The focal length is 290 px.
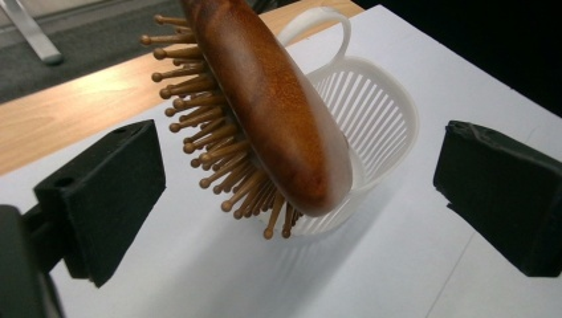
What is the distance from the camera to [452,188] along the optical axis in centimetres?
8.4

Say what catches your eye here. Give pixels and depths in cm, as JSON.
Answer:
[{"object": "brush", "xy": [279, 113], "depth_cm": 6.6}, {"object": "basket", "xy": [378, 119], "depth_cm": 24.7}]

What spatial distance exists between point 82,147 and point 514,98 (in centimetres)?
54.9

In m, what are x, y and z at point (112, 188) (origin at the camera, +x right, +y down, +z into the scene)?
(-0.039, 0.007, 0.067)

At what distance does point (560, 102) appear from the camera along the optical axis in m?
0.55

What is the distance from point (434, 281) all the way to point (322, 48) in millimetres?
312

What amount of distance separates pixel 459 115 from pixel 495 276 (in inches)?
7.99

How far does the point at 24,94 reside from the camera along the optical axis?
3.370 ft

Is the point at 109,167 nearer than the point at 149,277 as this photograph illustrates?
Yes

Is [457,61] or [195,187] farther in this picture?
[457,61]

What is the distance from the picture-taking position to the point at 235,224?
0.778ft

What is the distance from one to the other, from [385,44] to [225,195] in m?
0.35

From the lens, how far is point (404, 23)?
19.24 inches

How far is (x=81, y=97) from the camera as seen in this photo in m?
0.30

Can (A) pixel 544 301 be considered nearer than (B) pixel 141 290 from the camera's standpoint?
No

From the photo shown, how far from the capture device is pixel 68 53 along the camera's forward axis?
1.17m

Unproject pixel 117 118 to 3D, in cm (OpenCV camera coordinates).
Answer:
(-16.7, -4.1, 29.3)

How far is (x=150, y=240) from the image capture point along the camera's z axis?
0.22 meters
